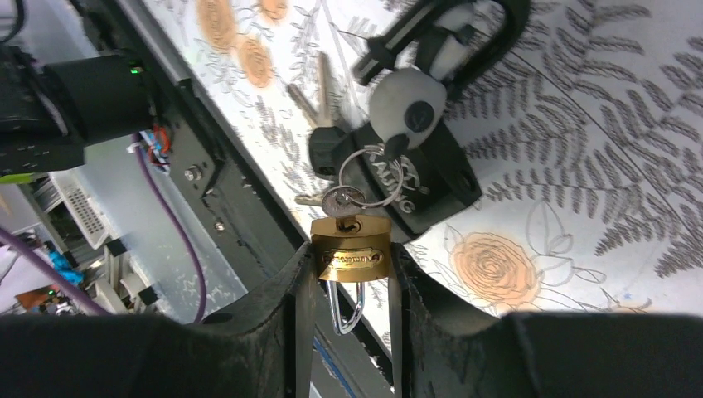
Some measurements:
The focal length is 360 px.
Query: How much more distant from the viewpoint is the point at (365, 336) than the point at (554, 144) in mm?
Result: 137 millimetres.
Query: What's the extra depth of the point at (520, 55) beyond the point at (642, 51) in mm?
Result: 20 millimetres.
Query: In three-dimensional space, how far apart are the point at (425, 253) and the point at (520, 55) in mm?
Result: 106 millimetres.
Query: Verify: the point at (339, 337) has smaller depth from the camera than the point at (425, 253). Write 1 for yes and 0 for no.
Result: 0
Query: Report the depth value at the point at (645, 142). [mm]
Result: 112 millimetres.
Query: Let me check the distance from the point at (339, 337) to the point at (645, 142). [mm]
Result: 242 millimetres.
